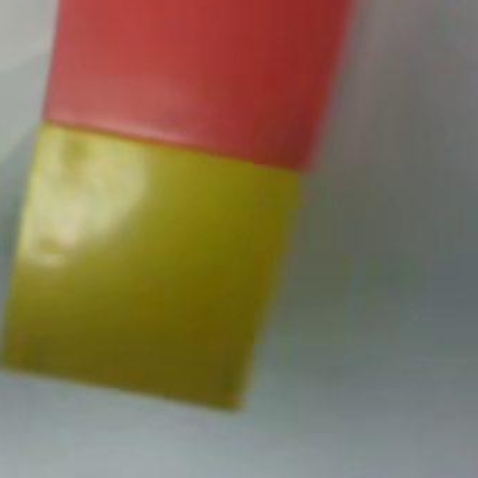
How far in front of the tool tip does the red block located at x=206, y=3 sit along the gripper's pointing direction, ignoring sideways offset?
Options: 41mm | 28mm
28mm
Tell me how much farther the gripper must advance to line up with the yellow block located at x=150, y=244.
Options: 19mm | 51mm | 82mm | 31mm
19mm
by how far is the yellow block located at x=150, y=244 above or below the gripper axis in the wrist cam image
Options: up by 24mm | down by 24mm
up by 24mm
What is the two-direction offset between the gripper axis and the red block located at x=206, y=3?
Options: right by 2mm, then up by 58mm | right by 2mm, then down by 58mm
right by 2mm, then up by 58mm
